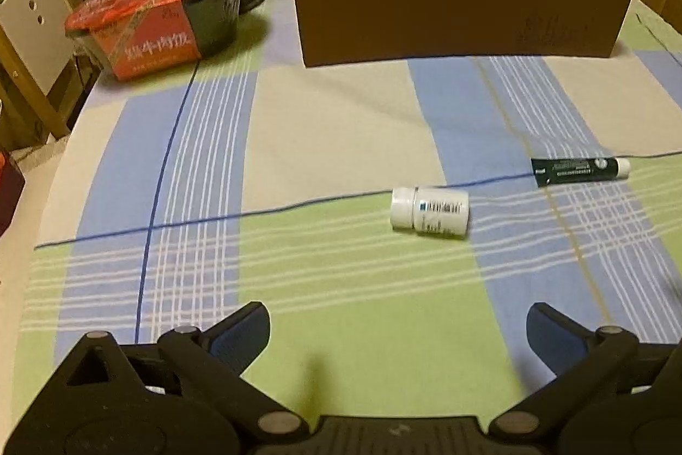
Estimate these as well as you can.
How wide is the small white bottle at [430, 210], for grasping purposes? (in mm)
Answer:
28
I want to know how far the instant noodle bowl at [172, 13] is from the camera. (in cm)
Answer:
30.2
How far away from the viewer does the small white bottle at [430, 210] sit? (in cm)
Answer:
24.3
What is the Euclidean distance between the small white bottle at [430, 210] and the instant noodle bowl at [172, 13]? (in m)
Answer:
0.296
